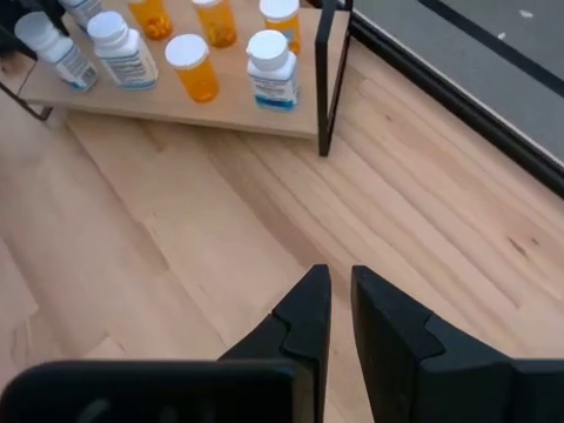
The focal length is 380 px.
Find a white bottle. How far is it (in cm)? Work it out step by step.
Location: (120, 48)
Opposite edges: (105, 64), (141, 39)
Apparent size = √((141 − 105)² + (64 − 39)²) = 44 px
Real size ≈ 5.2 cm
Distance = focal length × real size ÷ apparent size = 380 × 5.2 ÷ 44 = 44.9 cm
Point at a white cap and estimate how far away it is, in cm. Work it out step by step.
Location: (186, 52)
Opposite edges: (165, 51), (207, 51)
Apparent size = 207 − 165 = 42 px
Real size ≈ 4.7 cm
Distance = focal length × real size ÷ apparent size = 380 × 4.7 ÷ 42 = 42.5 cm
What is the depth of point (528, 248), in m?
0.41
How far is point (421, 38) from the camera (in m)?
1.66
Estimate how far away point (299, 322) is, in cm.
7.1
